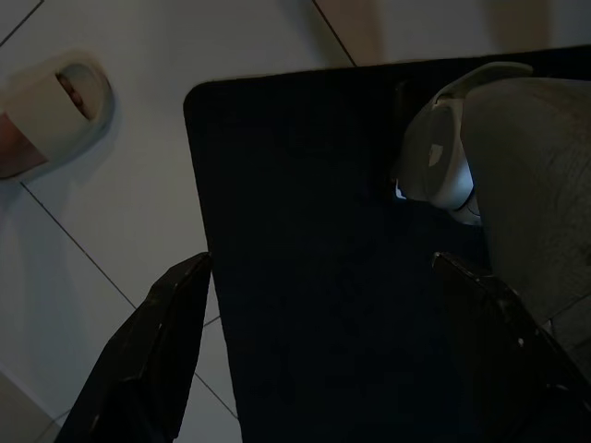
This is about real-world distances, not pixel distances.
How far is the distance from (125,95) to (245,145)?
0.179 metres

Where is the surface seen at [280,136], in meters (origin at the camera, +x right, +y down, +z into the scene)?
(-0.023, -0.127, 0.543)

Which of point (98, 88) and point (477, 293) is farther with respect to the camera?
point (98, 88)

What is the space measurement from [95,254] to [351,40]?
0.507m

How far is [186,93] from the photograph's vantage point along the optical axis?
516mm

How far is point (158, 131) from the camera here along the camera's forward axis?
1.736 ft

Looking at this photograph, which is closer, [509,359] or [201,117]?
[509,359]

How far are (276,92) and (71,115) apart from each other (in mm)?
275

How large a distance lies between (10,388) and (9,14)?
23.71 inches

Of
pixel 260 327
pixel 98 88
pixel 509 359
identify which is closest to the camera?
pixel 509 359

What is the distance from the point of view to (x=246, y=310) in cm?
63.2

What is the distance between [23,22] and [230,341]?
0.560m

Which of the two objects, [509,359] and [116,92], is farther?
[116,92]

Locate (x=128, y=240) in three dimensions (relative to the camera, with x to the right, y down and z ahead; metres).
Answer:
(-0.265, 0.029, 0.580)

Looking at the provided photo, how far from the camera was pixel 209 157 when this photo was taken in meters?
0.547

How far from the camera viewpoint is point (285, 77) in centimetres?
51.7

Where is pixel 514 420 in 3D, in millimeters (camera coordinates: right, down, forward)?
(43, 39, 72)

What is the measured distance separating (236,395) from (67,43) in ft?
2.067

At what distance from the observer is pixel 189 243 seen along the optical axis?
587 mm

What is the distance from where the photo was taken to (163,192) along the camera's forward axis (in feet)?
1.832

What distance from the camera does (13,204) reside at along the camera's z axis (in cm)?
55.6

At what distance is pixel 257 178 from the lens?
56.2cm

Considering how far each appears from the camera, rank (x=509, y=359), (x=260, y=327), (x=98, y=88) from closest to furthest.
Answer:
(x=509, y=359), (x=98, y=88), (x=260, y=327)
